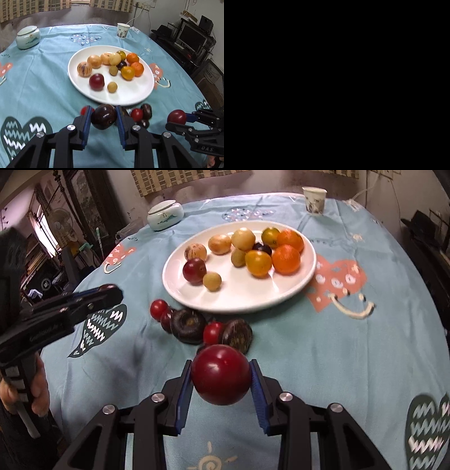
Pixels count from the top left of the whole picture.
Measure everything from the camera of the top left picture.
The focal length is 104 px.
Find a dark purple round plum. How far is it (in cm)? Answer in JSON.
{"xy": [103, 116], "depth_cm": 10.4}
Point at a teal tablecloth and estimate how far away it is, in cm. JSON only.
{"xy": [35, 79], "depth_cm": 26.0}
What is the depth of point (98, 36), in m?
0.516
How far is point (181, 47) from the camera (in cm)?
90.0
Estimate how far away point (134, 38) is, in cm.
57.3
